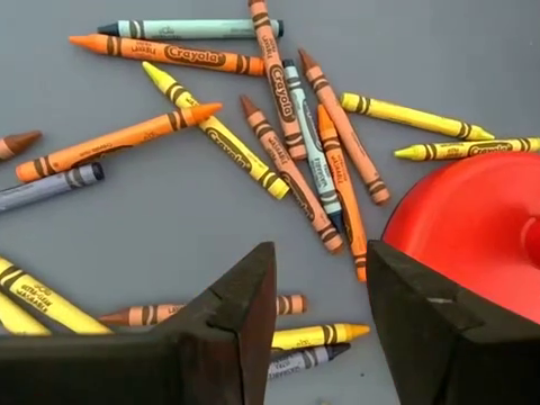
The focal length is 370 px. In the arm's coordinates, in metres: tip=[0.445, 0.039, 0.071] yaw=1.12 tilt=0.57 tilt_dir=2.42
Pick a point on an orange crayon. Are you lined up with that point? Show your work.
Orange crayon: at (314, 73)
Going straight down, the gripper lands at: (282, 265)
Gap right in the image ≈ 0.014 m
Gap up in the image ≈ 0.097 m
Image right, in the arm's axes = (cos(yaw), sin(yaw)) = (cos(1.12), sin(1.12)) = (0.436, 0.900)
Image up, in the arm's axes = (-sin(yaw), cos(yaw)) = (-0.900, 0.436)
Move = gap right × image right + gap up × image up = 0.014 × (0.436, 0.900) + 0.097 × (-0.900, 0.436) = (-0.081, 0.055) m
Target = tip + move = (0.445, 0.039) + (-0.081, 0.055) = (0.364, 0.094) m
Distance to move = √((-0.081)² + 0.055²) = 0.098 m
Lined up (within 0.02 m)? 0.098 ≥ 0.02, so no
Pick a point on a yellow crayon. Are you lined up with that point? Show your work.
Yellow crayon: at (377, 108)
Going straight down, the gripper lands at: (282, 265)
Gap right in the image ≈ 0.048 m
Gap up in the image ≈ 0.081 m
Image right, in the arm's axes = (cos(yaw), sin(yaw)) = (cos(1.12), sin(1.12)) = (0.436, 0.900)
Image up, in the arm's axes = (-sin(yaw), cos(yaw)) = (-0.900, 0.436)
Move = gap right × image right + gap up × image up = 0.048 × (0.436, 0.900) + 0.081 × (-0.900, 0.436) = (-0.052, 0.079) m
Target = tip + move = (0.445, 0.039) + (-0.052, 0.079) = (0.393, 0.118) m
Distance to move = √((-0.052)² + 0.079²) = 0.095 m
Lined up (within 0.02 m)? 0.095 ≥ 0.02, so no
